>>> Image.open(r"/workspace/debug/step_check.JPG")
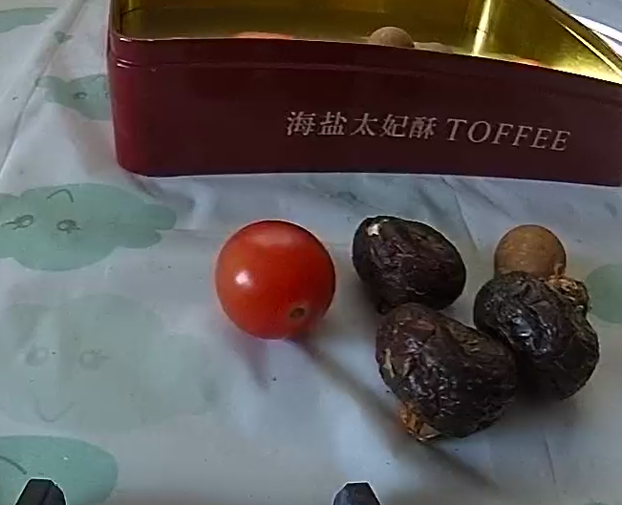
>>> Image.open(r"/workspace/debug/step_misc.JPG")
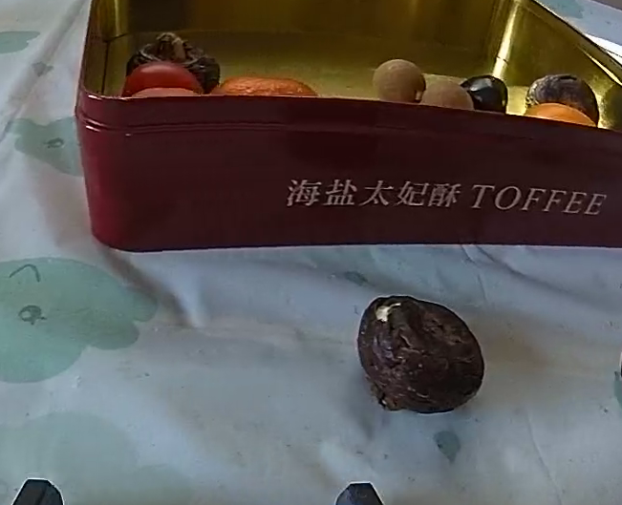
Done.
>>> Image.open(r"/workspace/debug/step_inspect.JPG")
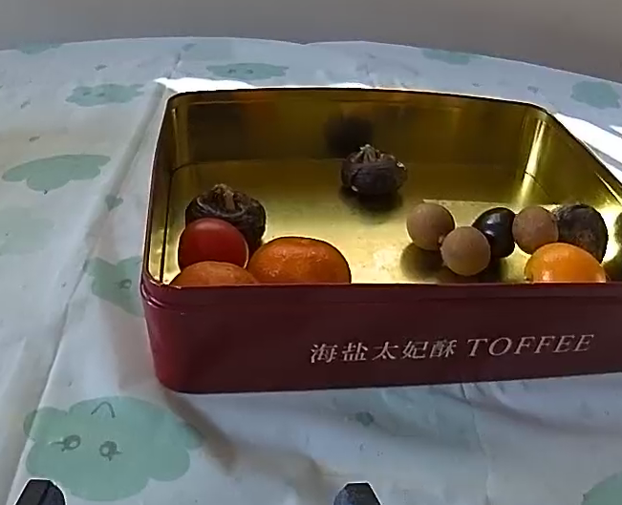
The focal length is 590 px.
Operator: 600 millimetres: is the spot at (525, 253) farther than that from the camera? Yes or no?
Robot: No
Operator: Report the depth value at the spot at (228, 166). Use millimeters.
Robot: 353
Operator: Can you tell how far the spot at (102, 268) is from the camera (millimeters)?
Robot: 269
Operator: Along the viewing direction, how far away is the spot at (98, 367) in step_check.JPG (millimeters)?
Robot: 140
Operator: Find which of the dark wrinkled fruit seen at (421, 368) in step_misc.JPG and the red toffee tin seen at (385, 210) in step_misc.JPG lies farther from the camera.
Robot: red toffee tin
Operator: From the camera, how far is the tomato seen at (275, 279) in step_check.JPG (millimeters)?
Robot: 142
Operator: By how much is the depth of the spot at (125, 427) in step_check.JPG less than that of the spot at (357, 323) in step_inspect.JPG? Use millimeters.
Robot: 76
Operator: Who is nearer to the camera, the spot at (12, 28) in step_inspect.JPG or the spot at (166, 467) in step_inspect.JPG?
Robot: spot at (166, 467) in step_inspect.JPG
